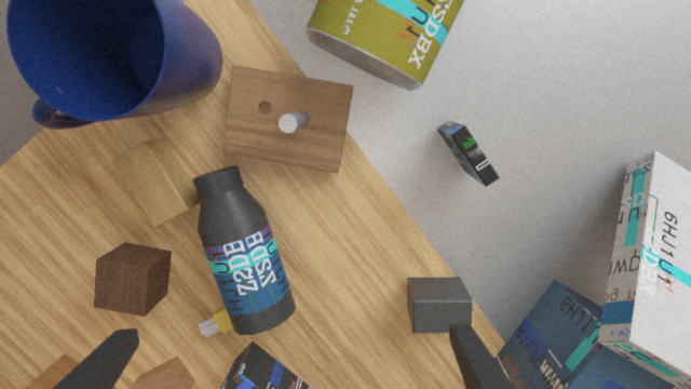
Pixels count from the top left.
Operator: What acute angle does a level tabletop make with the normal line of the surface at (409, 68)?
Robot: About 48 degrees
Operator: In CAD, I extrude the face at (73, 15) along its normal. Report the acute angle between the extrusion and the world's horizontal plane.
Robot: About 3 degrees
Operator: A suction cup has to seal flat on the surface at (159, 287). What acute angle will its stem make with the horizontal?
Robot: About 0 degrees
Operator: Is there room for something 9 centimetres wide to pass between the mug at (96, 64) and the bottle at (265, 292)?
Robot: No
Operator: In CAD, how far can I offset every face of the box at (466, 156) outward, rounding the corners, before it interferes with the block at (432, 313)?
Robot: About 8 centimetres
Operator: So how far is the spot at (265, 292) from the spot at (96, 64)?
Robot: About 17 centimetres
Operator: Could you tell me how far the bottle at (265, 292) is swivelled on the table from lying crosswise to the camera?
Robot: About 75 degrees
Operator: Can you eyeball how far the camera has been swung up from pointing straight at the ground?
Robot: About 13 degrees
